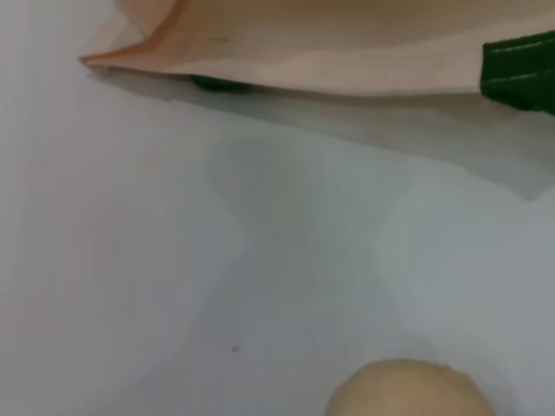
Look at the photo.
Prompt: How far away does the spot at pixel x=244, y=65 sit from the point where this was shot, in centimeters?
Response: 26.2

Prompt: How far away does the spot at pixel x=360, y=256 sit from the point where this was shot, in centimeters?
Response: 22.8

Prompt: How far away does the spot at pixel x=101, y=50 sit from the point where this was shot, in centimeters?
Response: 28.7

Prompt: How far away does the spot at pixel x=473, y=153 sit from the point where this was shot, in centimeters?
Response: 24.7

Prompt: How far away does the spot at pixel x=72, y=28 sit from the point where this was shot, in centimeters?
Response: 30.9

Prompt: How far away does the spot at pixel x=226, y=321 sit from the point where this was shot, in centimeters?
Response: 21.8

